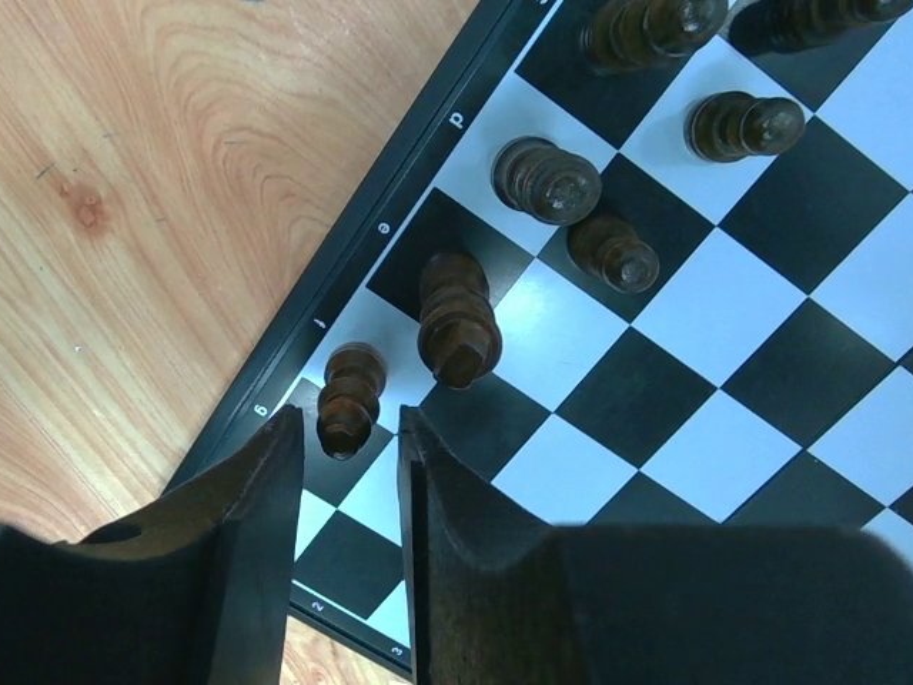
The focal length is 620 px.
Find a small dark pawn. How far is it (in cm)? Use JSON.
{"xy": [743, 124], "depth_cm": 12.2}
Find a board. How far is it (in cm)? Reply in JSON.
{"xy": [748, 396], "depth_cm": 16.6}
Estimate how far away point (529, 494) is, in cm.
18.1
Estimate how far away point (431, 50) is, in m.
0.158
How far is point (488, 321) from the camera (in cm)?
11.6
